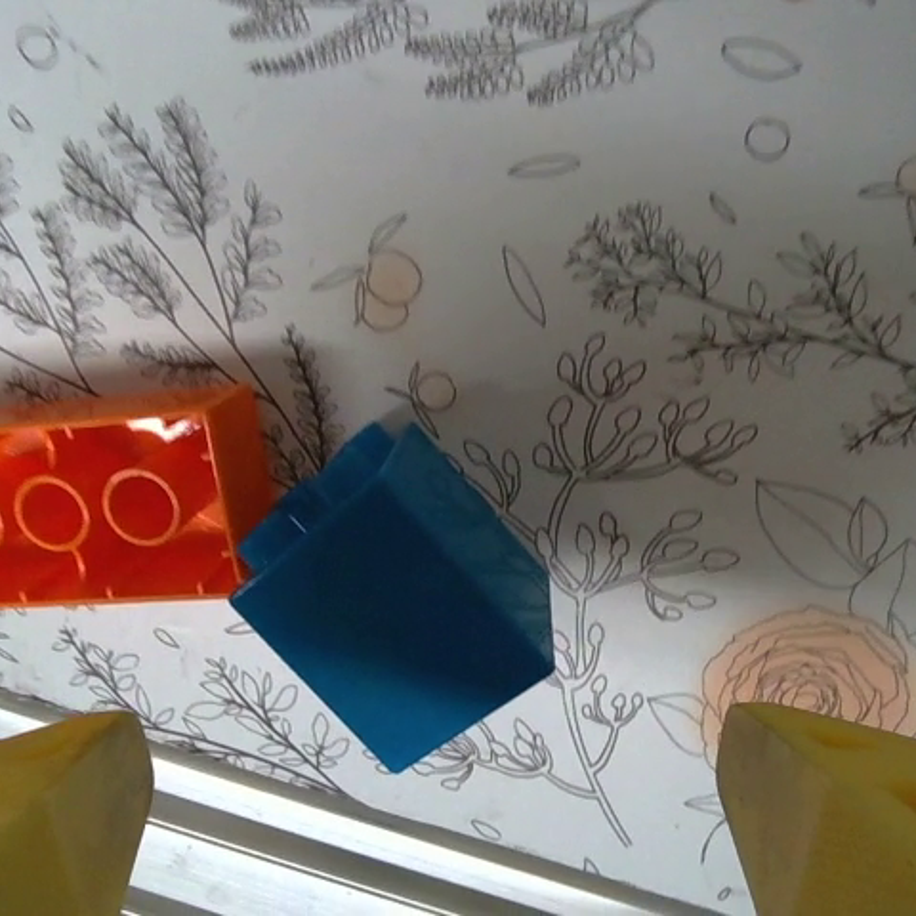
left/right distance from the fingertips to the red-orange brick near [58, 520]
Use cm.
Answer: left by 6.3 centimetres
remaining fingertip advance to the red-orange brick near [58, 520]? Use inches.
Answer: 1.6 inches
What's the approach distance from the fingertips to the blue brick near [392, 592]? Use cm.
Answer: 1.8 centimetres
